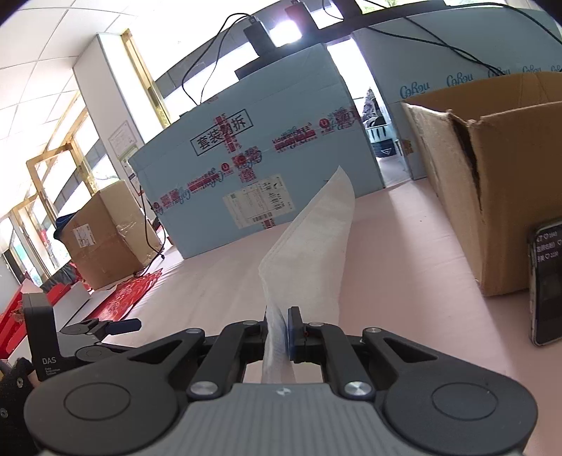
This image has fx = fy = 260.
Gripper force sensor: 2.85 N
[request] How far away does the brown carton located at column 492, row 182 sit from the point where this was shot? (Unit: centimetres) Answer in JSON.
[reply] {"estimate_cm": 9.8}
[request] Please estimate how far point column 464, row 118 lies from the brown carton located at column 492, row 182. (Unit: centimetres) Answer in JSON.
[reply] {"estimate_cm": 31.3}
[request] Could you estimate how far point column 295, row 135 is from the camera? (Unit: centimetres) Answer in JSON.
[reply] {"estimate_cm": 41.3}
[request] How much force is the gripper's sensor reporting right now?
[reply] 2.85 N
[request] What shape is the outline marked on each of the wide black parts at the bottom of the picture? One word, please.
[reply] Oval
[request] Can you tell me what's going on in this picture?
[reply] A black robot gripper is at a pale pinkish table with a thin white sheet standing up by its fingers, and blue and brown boxes are around it.
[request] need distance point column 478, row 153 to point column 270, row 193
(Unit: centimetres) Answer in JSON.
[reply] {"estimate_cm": 40.1}
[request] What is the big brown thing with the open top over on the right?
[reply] It is an open cardboard box.
